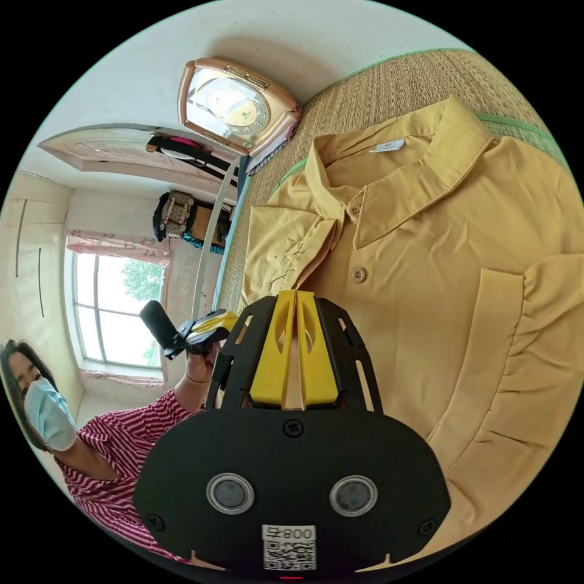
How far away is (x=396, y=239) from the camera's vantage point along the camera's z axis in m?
0.130

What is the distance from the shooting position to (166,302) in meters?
2.224

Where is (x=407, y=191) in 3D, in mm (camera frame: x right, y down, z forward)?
(98, -91, 111)

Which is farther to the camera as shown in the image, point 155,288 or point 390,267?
point 155,288

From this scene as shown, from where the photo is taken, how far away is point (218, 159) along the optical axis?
618mm

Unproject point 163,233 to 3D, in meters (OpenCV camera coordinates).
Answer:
(-1.352, -0.652, 1.382)

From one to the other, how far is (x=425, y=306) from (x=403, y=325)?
0.96 inches

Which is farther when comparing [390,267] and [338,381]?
[390,267]

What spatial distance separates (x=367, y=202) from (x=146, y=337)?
137.82 inches

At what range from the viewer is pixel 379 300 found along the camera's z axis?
14.4cm

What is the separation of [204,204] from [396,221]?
7.343ft

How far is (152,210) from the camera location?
169.8 cm

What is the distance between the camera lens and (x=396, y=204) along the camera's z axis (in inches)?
4.69

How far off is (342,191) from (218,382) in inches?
7.82

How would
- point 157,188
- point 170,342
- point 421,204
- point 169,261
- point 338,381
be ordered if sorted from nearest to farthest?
point 338,381
point 421,204
point 170,342
point 157,188
point 169,261

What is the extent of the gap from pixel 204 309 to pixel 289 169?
107.40 inches

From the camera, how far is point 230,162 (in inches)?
25.06

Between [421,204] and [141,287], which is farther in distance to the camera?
[141,287]

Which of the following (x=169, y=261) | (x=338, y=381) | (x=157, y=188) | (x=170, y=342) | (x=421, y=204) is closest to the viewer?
(x=338, y=381)

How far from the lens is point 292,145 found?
0.325 metres

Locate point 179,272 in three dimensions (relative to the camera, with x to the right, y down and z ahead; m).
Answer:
(-1.731, -0.356, 2.209)

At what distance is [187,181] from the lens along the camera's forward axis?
1177mm

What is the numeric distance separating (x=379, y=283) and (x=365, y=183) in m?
0.117
